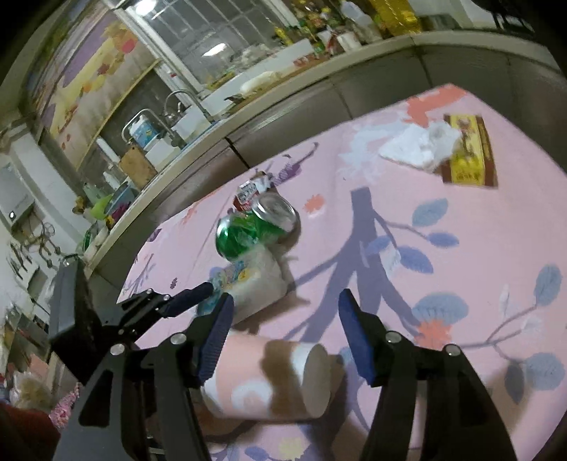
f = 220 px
the pink cloth located at (460, 248) to the faucet located at (202, 109) dist - 111.3 centimetres
distance from camera to the faucet located at (202, 109) - 85.6 centimetres
the pink paper cup located at (269, 382) vs the pink cloth located at (460, 248) farther - the pink cloth
point (125, 186)/point (265, 329) farther from lens - point (125, 186)
camera distance the white tissue located at (418, 145) minus point (225, 297) - 9.8 centimetres
point (222, 89) depth value - 89.4 centimetres
d(the pink paper cup located at (269, 382), the white tissue located at (418, 145)) - 28.3 centimetres
point (184, 297) camera distance - 19.7 centimetres
